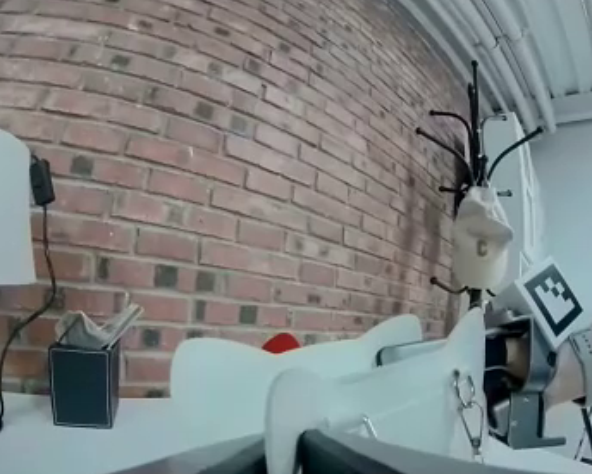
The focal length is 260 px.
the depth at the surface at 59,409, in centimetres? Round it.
23 cm.
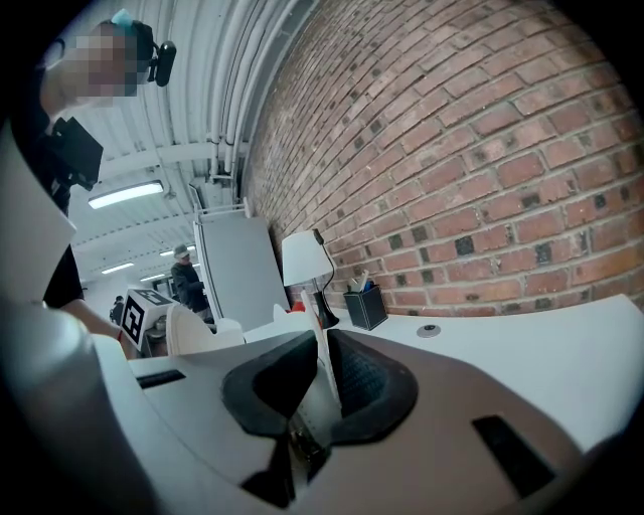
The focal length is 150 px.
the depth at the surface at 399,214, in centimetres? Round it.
40 cm.
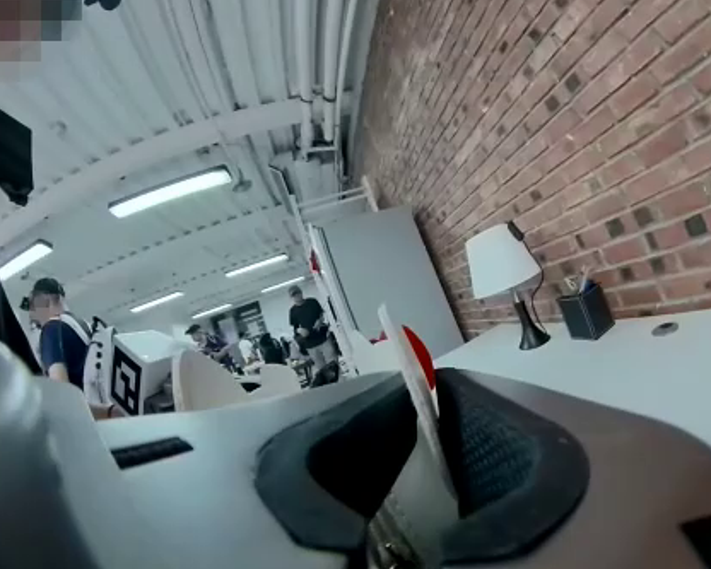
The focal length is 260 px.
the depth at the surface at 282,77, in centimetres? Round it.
172 cm.
